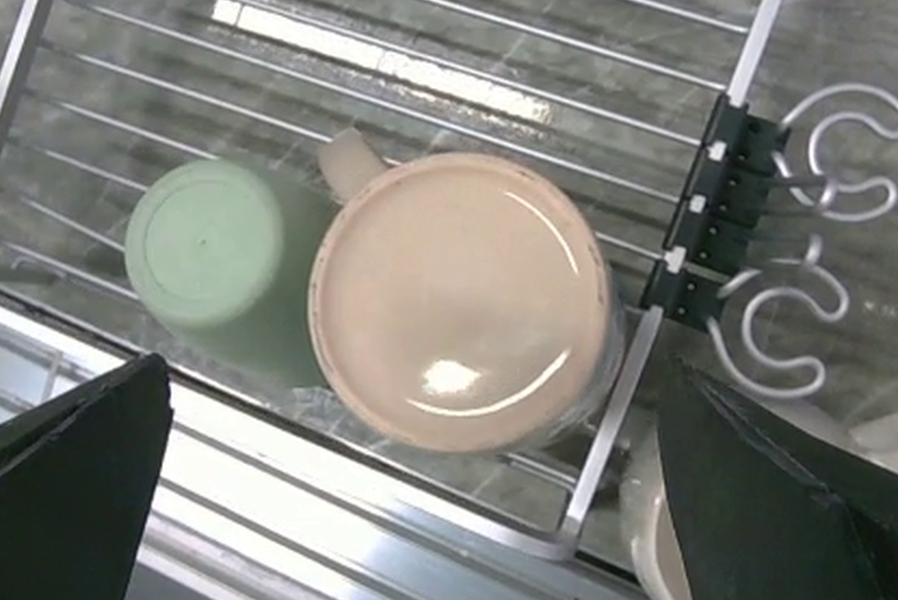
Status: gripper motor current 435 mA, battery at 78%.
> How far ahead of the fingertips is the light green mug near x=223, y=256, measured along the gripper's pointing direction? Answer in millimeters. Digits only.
87
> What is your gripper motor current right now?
435 mA.
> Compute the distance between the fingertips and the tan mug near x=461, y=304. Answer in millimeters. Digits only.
61
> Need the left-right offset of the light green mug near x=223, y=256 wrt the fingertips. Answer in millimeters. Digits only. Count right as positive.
-60
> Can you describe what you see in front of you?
I'm looking down at a metal wire rack holding an upside-down beige mug next to an upside-down pale green cup. To the right are curled metal wires on a dark plastic clip, with part of another pale item below them. My two dark gripper fingers show at the lower corners.
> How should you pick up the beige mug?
Grip it gently by the sides or handle, then lift straight up.
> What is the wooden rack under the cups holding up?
The rack is metal wire, not wood; it holds a mug and a cup.
